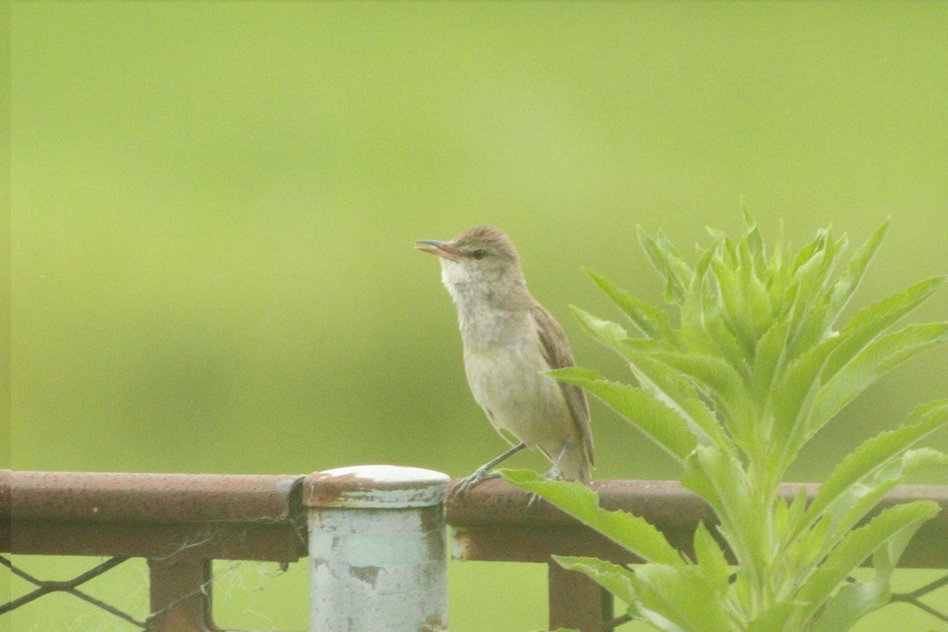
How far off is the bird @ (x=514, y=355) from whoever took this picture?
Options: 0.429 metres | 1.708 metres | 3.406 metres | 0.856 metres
0.856 metres

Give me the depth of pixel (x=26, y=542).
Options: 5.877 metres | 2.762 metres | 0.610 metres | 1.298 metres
0.610 metres

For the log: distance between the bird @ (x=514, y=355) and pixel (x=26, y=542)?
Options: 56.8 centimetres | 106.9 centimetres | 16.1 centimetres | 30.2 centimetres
30.2 centimetres

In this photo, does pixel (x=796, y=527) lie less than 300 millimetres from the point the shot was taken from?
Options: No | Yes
No

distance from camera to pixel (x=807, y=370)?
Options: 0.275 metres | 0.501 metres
0.501 metres

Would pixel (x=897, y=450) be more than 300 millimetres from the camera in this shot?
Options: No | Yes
Yes

